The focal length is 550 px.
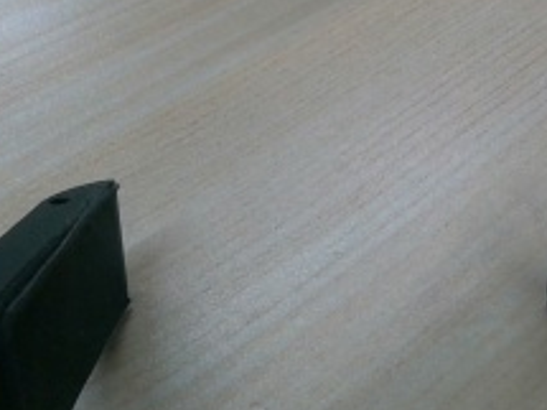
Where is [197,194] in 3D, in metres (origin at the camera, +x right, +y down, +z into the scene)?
(-0.016, -0.002, 0.120)

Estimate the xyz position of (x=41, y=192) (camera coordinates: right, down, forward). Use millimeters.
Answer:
(-50, -3, 121)

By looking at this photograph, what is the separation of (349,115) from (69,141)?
0.211 feet

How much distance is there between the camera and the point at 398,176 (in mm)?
121

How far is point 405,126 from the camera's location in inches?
4.98

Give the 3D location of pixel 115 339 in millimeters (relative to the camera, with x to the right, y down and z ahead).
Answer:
(-30, 25, 107)

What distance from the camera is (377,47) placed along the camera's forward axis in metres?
0.137

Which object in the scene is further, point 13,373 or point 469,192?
point 469,192

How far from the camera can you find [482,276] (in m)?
0.111

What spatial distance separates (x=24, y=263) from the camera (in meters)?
0.068

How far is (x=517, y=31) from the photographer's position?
0.139m

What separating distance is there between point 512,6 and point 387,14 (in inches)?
1.35

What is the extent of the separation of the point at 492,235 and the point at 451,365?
2.9 centimetres

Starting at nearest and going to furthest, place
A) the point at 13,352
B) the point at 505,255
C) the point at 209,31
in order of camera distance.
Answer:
the point at 13,352 → the point at 505,255 → the point at 209,31

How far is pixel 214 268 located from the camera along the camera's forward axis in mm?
113

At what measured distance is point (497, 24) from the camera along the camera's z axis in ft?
0.459

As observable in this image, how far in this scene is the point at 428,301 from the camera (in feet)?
0.356

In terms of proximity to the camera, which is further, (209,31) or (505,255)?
(209,31)

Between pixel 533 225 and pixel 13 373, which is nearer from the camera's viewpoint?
pixel 13 373

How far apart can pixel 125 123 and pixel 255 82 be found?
0.105ft

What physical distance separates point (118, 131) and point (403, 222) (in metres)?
0.067

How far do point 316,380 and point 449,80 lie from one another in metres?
0.078

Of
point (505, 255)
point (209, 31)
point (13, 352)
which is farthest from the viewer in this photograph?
point (209, 31)
